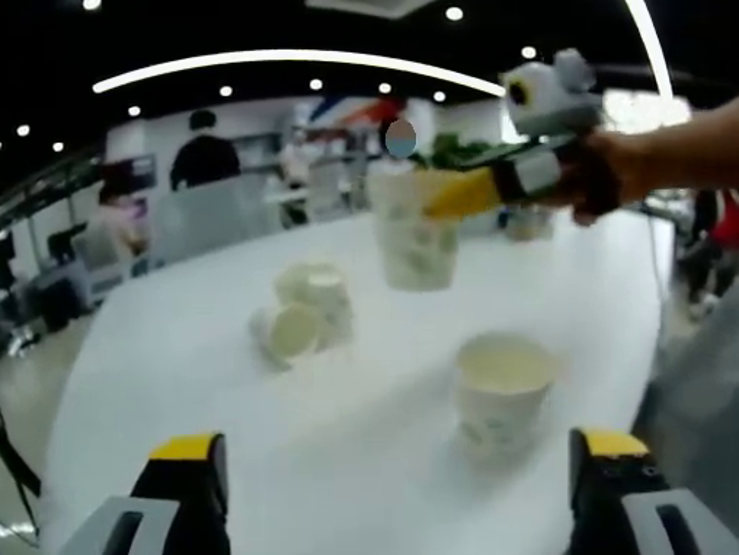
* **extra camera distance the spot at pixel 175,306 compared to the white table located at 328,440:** 34 centimetres
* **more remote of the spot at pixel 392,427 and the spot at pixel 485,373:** The spot at pixel 392,427
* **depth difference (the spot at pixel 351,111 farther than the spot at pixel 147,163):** 312 centimetres
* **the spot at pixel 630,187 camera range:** 20 centimetres
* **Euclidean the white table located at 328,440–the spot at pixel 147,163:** 318 centimetres
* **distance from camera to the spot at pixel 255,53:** 289 centimetres
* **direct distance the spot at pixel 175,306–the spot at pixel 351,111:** 581 centimetres
